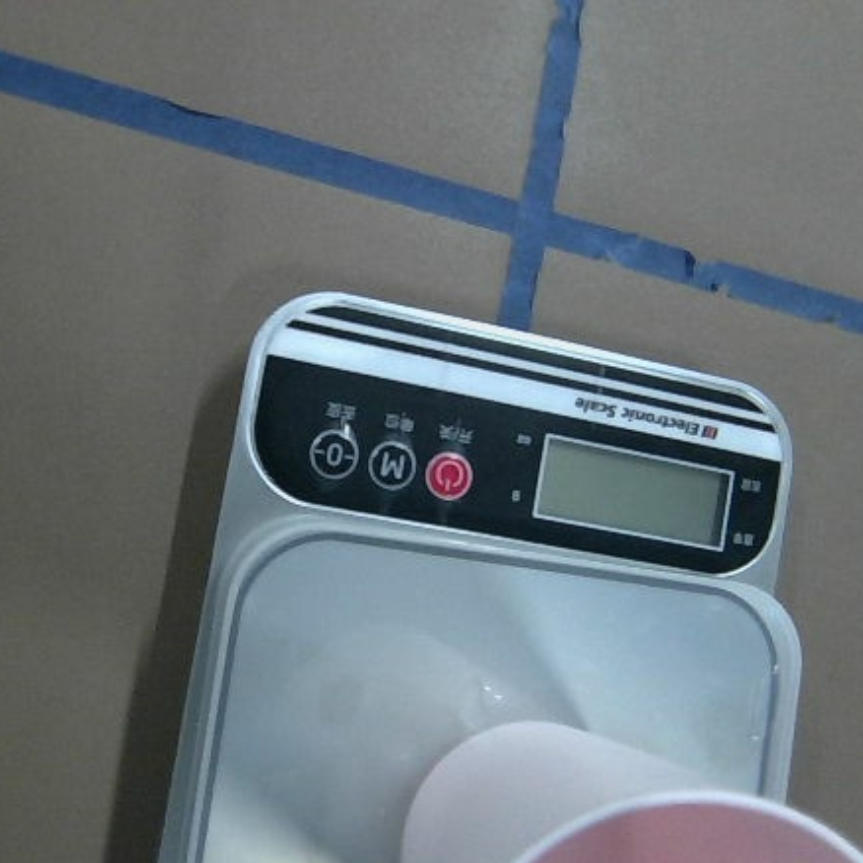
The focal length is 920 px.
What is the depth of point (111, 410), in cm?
22.8
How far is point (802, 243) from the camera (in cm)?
27.1
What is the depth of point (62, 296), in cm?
22.6
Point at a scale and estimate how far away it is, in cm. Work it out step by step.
Position in the image: (485, 527)
Endpoints: (204, 612), (793, 720)
Size in the image = √((793 − 204)² + (720 − 612)²) = 599 px
Actual size ≈ 15.0 cm
Depth = focal length × actual size / size in the image = 920 × 15.0 / 599 = 23.0 cm
